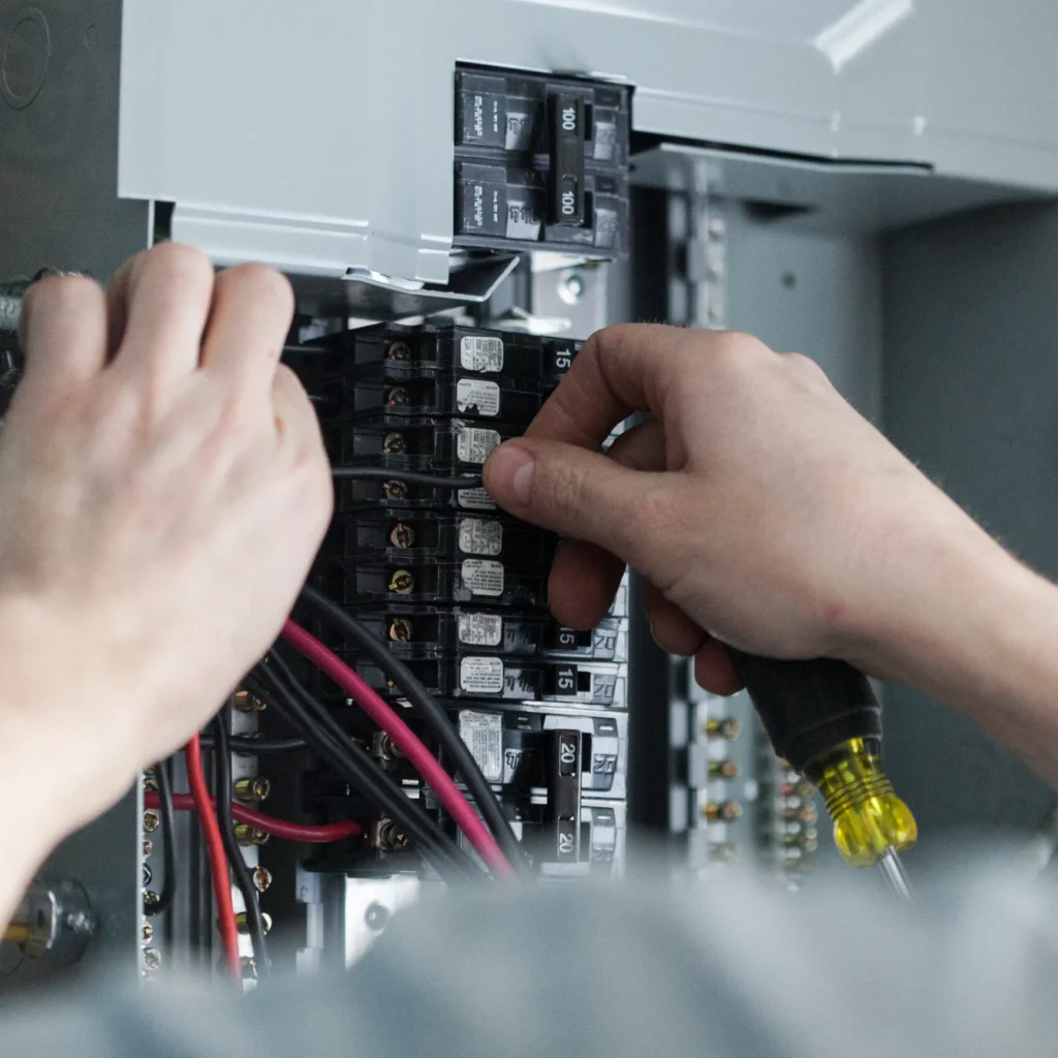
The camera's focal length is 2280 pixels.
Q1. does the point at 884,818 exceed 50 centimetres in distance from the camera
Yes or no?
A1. Yes.

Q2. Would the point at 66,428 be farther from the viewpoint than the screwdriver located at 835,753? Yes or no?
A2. No.

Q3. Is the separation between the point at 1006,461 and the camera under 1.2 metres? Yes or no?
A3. Yes.

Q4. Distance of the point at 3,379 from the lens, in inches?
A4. About 24.7 inches.

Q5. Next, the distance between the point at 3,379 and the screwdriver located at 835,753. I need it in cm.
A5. About 25.3 centimetres.

